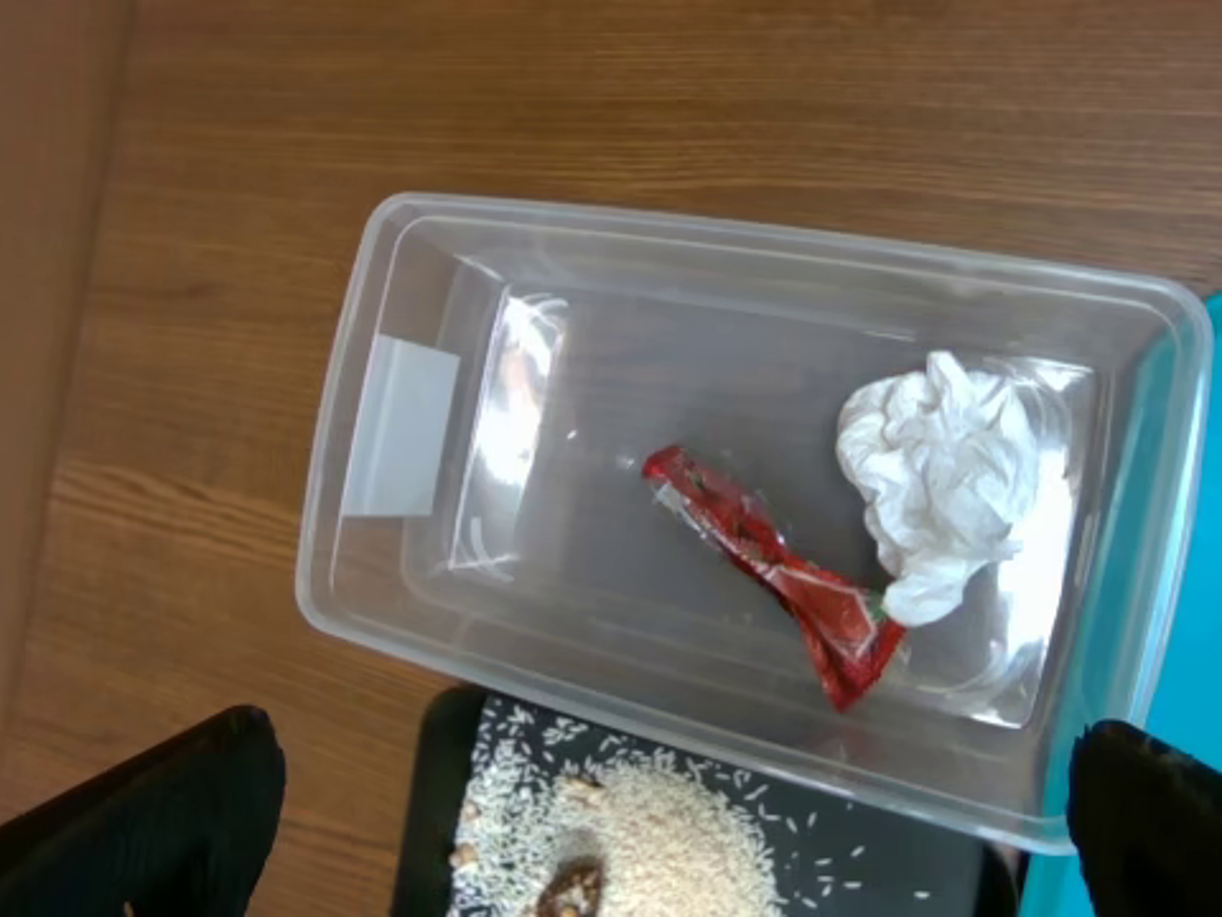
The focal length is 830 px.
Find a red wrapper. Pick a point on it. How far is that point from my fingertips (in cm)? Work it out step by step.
Where the fingertips would meet: at (672, 754), depth ~ 9.5 cm
Red wrapper: at (849, 635), depth ~ 35.3 cm
Ahead = object depth - fingertip depth = 35.3 - 9.5 = 25.8 cm
Right of the fingertips ~ 7.3 cm
Down from the fingertips ~ 4.1 cm
Distance = sqrt(ahead**2 + right**2 + down**2) = sqrt(25.8**2 + 7.3**2 + 4.1**2) = 27.1 cm
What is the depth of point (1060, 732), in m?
0.342
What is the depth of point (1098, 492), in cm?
34.1
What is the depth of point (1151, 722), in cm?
33.9
